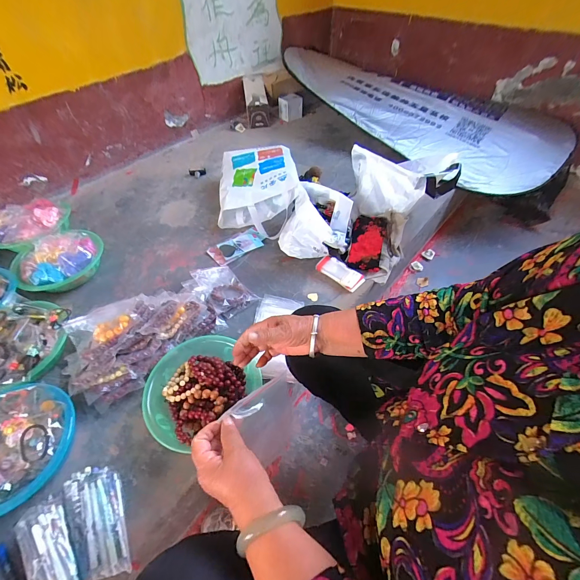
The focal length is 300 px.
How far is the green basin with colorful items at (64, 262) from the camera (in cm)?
87.4
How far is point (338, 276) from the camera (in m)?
0.868
